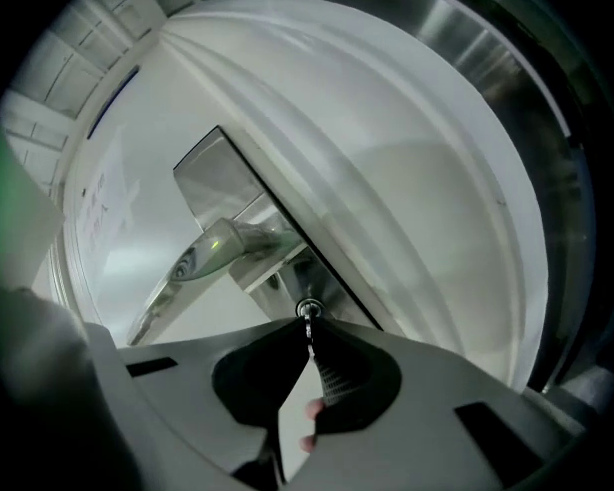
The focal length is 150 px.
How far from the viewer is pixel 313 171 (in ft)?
0.295

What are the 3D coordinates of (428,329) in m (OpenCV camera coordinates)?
(0.095, 0.067, 0.090)

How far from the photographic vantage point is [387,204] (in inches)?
3.31

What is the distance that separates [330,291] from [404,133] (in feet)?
0.396

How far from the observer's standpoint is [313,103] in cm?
8.0

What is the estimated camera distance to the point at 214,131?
4.52 inches

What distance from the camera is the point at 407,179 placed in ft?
0.251

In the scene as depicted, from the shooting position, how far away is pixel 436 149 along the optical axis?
6.6 cm

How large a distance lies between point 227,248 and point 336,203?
0.067m

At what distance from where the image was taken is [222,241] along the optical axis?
64 millimetres

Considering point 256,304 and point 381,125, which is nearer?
point 381,125

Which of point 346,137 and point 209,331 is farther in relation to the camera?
point 209,331

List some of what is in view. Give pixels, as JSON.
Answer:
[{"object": "thin metal key", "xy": [308, 322]}]

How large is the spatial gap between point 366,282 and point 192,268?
0.117 m

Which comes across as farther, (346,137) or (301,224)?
(301,224)

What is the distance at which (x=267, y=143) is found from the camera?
0.319ft

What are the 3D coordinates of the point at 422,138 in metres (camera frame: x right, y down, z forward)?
(0.072, -0.067, 0.067)

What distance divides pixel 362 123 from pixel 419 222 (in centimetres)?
7.2
